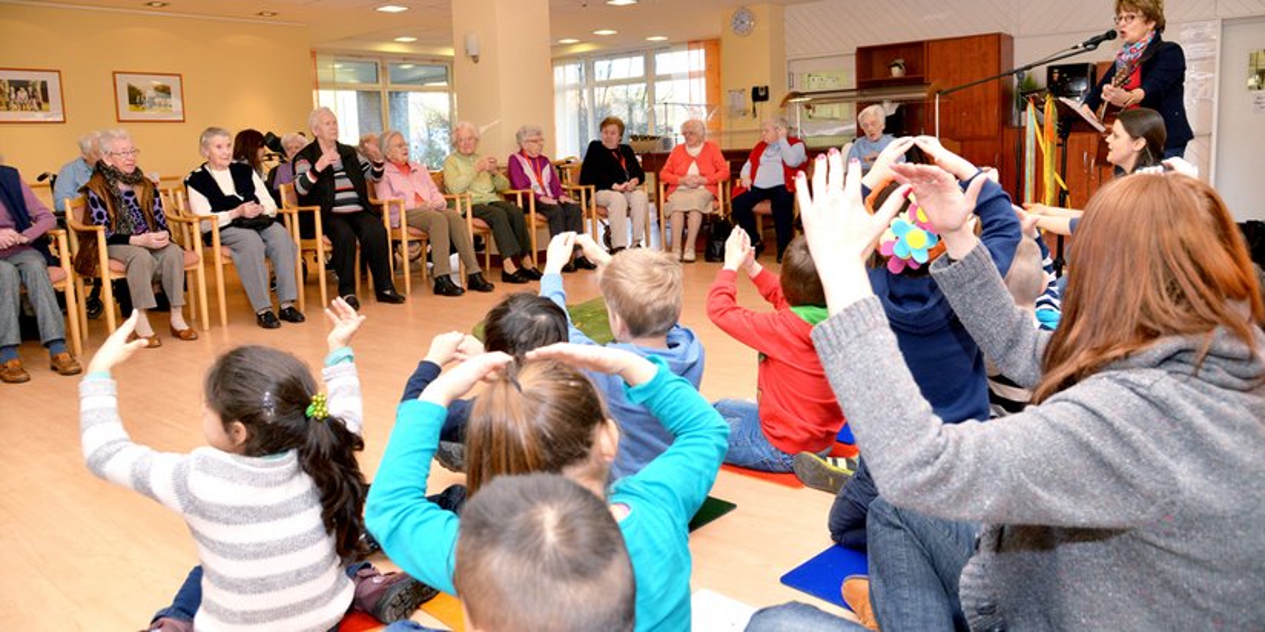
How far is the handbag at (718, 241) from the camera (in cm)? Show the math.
Edge pixels: (721, 216), (707, 262)
Actual size ≈ 39.6 cm
Size in the image = √((721 - 707)² + (262 - 216)²) = 48 px
Focal length ≈ 990 px
Depth = focal length × actual size / size in the image = 990 × 39.6 / 48 = 816.8 cm
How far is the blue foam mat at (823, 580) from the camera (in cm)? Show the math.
Edge pixels: (779, 580), (848, 607)
Actual size ≈ 17.2 cm
Size in the image = √((848 - 779)² + (607 - 580)²) = 74 px
Depth = focal length × actual size / size in the image = 990 × 17.2 / 74 = 230.1 cm
